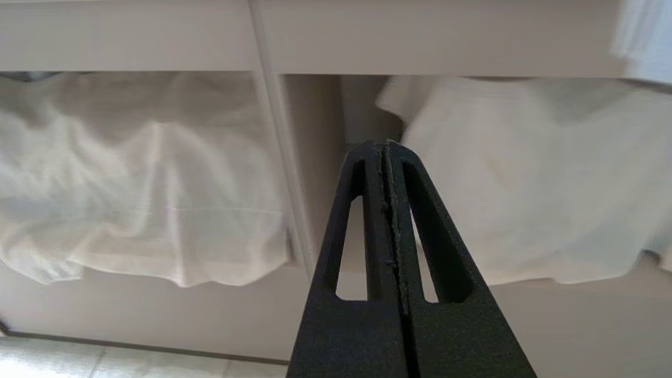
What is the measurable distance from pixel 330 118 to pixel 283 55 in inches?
10.20

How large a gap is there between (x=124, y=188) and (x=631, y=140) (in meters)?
0.806

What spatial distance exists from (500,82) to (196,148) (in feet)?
1.589

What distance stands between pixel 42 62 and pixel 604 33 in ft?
2.058

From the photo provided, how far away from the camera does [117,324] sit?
1.073 meters

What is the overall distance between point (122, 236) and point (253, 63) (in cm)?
50.7

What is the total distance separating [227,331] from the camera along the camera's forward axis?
1017 mm

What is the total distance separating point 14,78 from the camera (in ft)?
3.061

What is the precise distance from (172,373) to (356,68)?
2.998ft

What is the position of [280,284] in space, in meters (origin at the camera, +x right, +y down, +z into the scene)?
(-0.102, 0.172, 0.852)

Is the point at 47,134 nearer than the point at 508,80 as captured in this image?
No

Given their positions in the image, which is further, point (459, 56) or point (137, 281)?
point (137, 281)

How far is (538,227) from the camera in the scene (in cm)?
72.6

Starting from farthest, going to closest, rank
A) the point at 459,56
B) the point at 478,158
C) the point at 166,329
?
the point at 166,329
the point at 478,158
the point at 459,56

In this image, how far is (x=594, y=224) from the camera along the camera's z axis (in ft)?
2.303

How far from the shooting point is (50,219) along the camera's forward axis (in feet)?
2.993

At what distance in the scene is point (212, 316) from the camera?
38.48 inches

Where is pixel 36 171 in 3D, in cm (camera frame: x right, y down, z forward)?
(-55.2, -3.3, 86.6)

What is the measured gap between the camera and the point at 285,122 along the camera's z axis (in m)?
0.593

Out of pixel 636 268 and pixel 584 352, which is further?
pixel 584 352

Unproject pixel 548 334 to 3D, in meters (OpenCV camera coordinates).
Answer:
(0.379, 0.259, 0.838)

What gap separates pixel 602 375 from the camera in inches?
36.04

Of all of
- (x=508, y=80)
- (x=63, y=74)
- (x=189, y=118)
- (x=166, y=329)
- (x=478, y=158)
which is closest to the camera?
(x=508, y=80)
